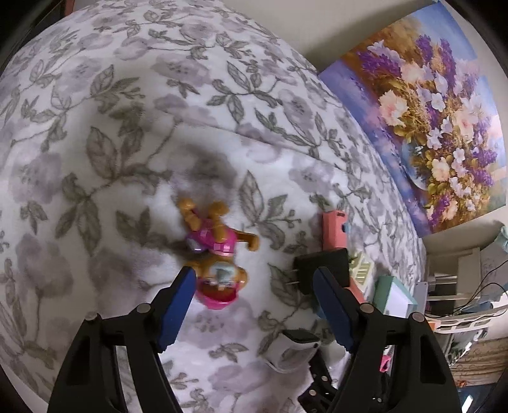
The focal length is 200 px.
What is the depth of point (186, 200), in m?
0.146
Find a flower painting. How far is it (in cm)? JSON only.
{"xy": [394, 102], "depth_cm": 27.0}
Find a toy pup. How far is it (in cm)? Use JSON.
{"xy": [221, 278], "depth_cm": 12.6}
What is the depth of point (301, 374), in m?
0.182
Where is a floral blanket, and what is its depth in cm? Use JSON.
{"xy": [133, 106], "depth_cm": 13.0}
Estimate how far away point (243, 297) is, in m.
0.165
